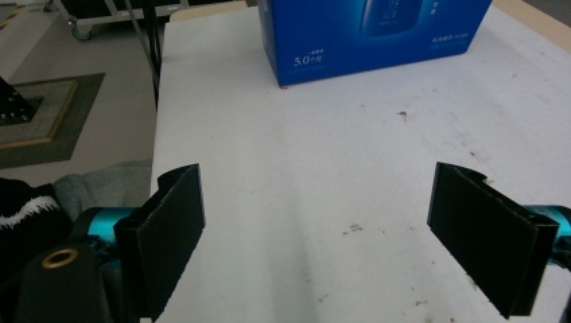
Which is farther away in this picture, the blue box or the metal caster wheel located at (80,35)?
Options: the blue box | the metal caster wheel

the metal caster wheel

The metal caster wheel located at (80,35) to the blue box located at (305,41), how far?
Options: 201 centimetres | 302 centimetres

201 centimetres

